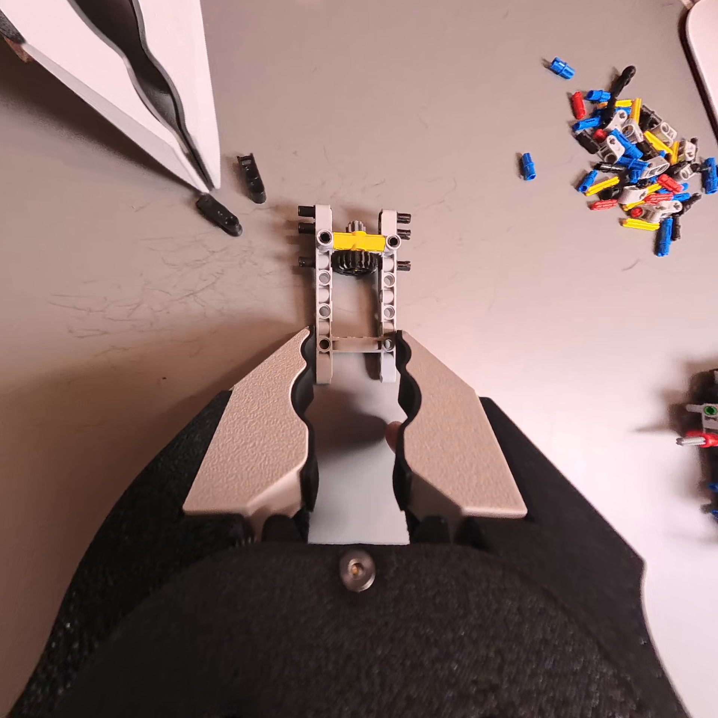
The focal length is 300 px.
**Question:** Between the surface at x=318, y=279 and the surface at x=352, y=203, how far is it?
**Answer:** It's about 0.053 m.

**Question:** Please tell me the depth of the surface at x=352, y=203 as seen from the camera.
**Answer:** 0.165 m.

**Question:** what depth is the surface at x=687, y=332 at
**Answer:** Roughly 0.194 m from the viewpoint.

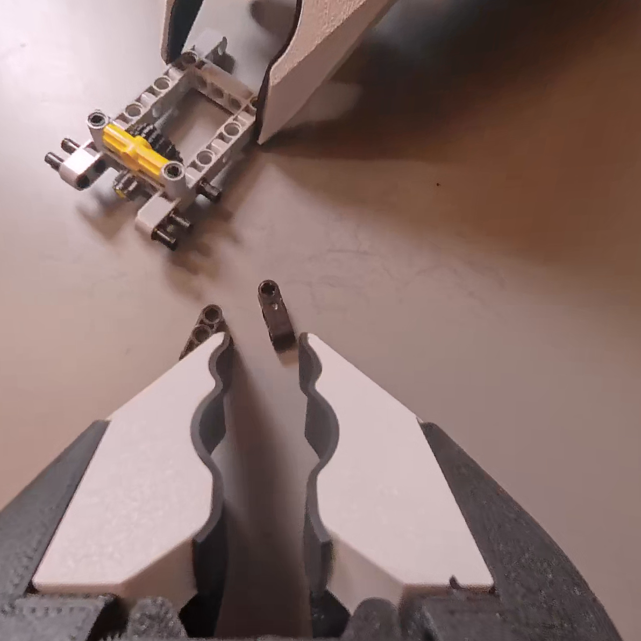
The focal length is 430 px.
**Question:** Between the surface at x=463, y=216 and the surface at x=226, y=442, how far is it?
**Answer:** It's about 0.124 m.

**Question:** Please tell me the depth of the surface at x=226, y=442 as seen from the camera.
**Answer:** 0.143 m.

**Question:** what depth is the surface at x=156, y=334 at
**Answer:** Roughly 0.151 m from the viewpoint.

